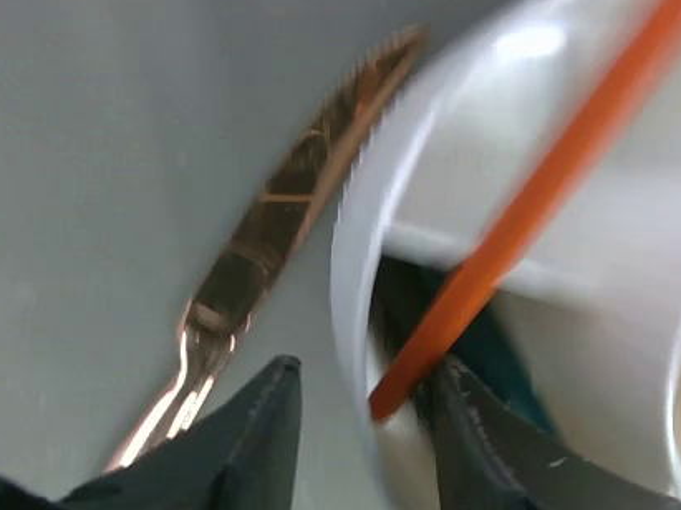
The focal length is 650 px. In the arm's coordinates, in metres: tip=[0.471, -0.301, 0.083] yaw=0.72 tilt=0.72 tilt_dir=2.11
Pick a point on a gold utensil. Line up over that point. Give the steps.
Gold utensil: at (279, 219)
Spot straight below the gripper: (337, 314)
Offset right in the image ≈ -0.018 m
Offset up in the image ≈ 0.031 m
Image right, in the arm's axes = (cos(yaw), sin(yaw)) = (cos(0.72), sin(0.72)) = (0.752, 0.659)
Image up, in the arm's axes = (-sin(yaw), cos(yaw)) = (-0.659, 0.752)
Move = offset right × image right + offset up × image up = -0.018 × (0.752, 0.659) + 0.031 × (-0.659, 0.752) = (-0.034, 0.011) m
Goal = tip + move = (0.471, -0.301) + (-0.034, 0.011) = (0.437, -0.290) m
Length of the move = √((-0.034)² + 0.011²) = 0.036 m
Lined up to begin with (within 0.02 m)? 0.036 ≥ 0.02, so no
